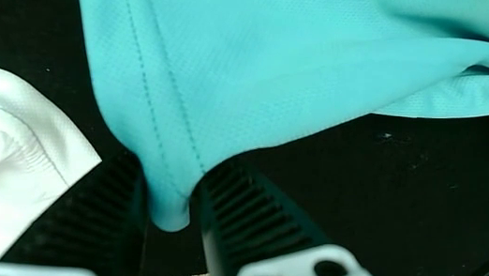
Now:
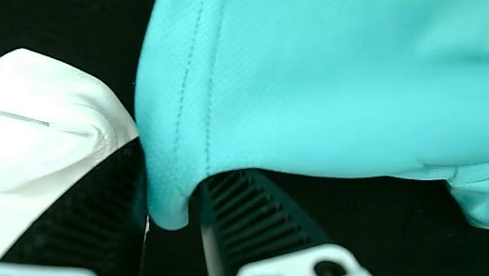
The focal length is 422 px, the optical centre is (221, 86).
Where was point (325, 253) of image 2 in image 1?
on the gripper
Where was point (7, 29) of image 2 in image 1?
out of view
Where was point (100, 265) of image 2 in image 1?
on the gripper
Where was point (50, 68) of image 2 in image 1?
out of view
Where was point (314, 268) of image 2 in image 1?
on the gripper
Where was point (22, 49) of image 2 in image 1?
out of view
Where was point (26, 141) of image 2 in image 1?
out of view
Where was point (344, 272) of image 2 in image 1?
on the gripper
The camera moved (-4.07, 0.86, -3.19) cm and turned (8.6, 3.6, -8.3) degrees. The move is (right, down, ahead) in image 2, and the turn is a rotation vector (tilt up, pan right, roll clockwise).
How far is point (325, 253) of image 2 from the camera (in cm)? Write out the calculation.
Match in image 1: it moves with the camera, so can't triangulate
Depth: about 8.0 cm
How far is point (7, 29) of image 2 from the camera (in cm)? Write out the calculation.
Match in image 1: out of view, so can't triangulate
Depth: about 18.8 cm
